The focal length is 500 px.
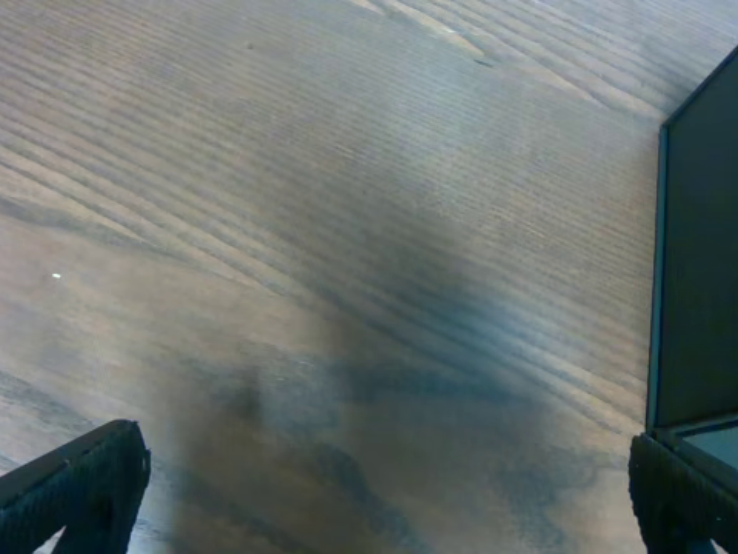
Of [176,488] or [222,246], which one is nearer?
[176,488]

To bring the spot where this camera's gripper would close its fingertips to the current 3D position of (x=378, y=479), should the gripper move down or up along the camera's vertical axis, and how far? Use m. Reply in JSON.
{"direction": "down", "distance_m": 0.037}

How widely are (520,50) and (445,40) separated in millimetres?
46

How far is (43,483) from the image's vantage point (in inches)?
2.80

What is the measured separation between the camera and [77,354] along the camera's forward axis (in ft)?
0.587

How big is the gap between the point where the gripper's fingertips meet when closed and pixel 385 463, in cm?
8.8

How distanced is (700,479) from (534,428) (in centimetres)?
12.1

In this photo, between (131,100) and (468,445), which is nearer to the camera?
(468,445)

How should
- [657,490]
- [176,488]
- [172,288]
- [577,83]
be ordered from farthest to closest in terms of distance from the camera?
[577,83], [172,288], [176,488], [657,490]

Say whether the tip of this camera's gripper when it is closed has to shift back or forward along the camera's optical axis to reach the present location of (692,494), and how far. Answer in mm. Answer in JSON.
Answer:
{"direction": "back", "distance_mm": 21}

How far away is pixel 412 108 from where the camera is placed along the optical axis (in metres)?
0.252

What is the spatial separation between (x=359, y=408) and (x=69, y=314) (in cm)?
11.0

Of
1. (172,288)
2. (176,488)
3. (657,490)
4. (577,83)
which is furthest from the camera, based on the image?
(577,83)

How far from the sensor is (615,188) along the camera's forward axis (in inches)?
9.83

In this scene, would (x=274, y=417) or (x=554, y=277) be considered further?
(x=554, y=277)

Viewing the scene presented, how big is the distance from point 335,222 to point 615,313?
13.1 centimetres

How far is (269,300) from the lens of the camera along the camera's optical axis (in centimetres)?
19.7

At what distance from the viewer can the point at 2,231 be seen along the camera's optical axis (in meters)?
0.195

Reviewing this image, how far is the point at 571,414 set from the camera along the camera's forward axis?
0.636 feet

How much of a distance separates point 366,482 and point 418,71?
0.204 meters

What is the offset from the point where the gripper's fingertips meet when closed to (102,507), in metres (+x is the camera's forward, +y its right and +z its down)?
(-0.010, -0.049, 0.005)

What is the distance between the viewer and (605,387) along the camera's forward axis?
20.1 centimetres

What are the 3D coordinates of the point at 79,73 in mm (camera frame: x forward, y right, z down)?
(232, -132, -93)

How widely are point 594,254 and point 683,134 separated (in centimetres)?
8.5

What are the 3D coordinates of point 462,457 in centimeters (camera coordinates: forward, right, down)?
(18.1, 3.4, 6.6)

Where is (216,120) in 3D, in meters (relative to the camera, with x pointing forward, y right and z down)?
(0.231, -0.070, -0.071)

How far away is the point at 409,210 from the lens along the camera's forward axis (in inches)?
8.86
